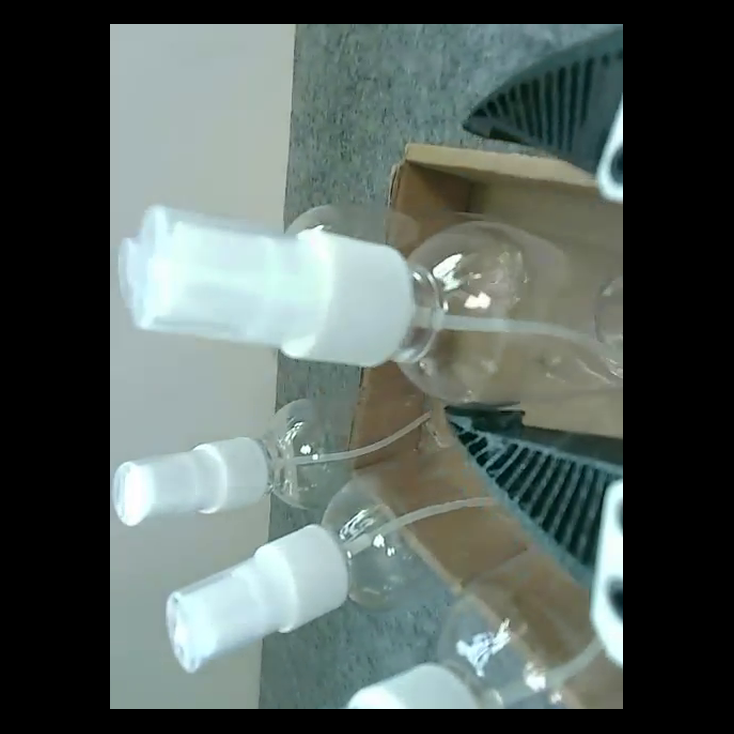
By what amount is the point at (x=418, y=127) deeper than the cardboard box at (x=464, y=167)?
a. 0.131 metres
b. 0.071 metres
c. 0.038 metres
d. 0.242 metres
b
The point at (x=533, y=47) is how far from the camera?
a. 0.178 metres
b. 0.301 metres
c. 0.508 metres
a
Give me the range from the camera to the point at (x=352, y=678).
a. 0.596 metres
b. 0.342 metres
b
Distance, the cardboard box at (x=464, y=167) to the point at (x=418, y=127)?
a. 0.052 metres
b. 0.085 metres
b
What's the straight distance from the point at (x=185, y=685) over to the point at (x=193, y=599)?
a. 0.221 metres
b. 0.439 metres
b
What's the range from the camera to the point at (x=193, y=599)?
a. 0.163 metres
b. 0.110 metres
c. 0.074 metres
b
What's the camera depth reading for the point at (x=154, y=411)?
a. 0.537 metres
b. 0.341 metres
b
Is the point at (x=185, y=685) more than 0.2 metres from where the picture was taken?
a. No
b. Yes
b
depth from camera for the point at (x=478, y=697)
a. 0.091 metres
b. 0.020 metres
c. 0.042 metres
a
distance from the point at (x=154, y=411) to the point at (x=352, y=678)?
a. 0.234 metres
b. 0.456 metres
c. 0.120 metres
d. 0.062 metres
a
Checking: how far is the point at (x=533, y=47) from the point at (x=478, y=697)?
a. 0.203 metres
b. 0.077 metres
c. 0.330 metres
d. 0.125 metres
a
